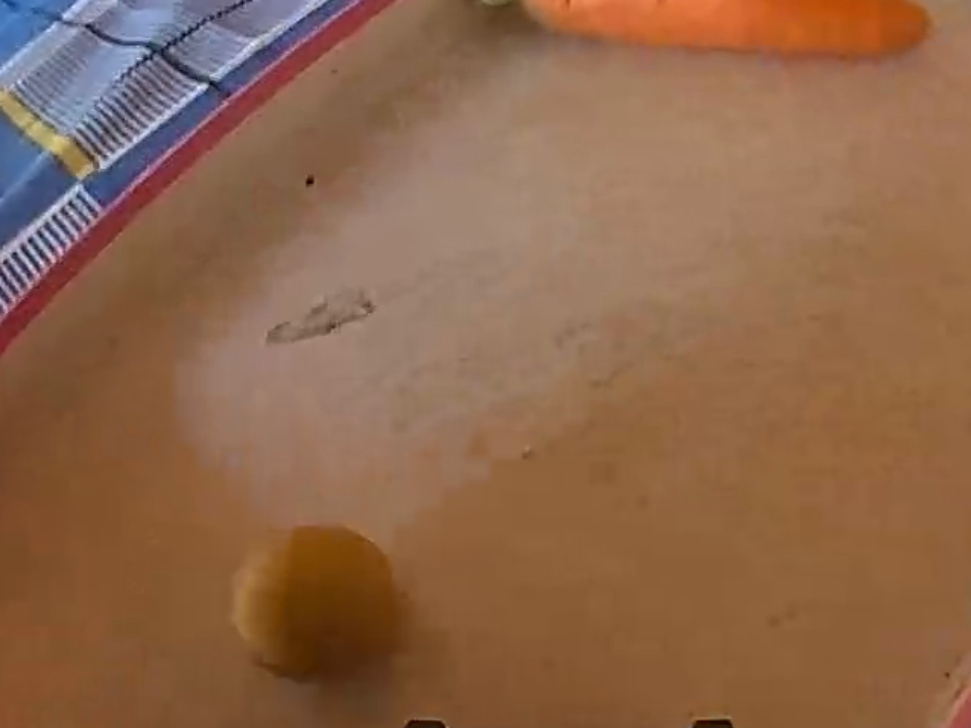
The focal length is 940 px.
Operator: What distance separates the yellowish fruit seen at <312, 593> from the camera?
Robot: ~14.0 centimeters
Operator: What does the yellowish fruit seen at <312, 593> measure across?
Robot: ~2.7 centimeters
